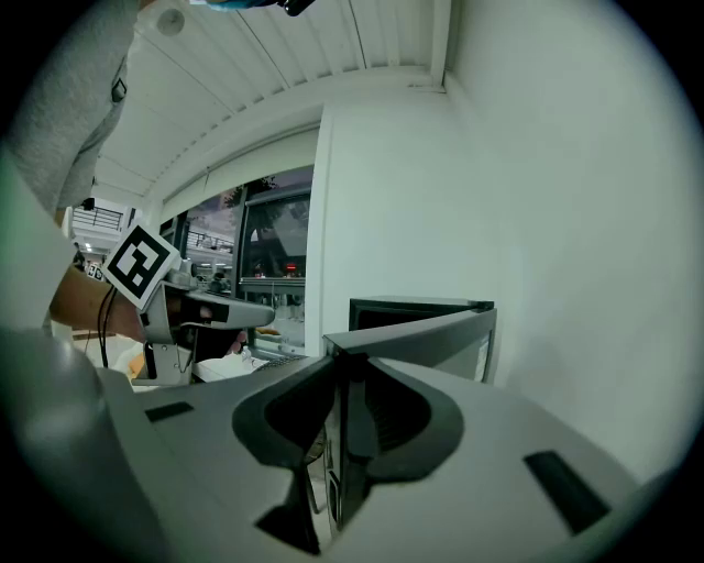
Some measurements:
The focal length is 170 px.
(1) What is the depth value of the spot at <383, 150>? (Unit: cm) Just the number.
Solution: 88.5
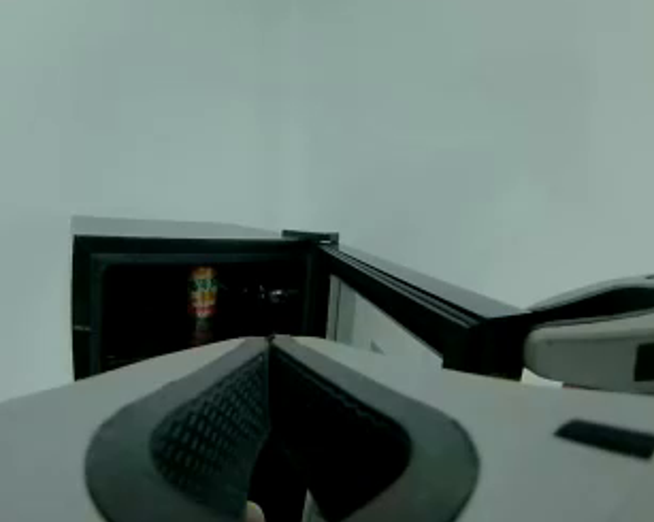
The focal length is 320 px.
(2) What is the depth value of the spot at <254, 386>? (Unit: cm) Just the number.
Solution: 10.3
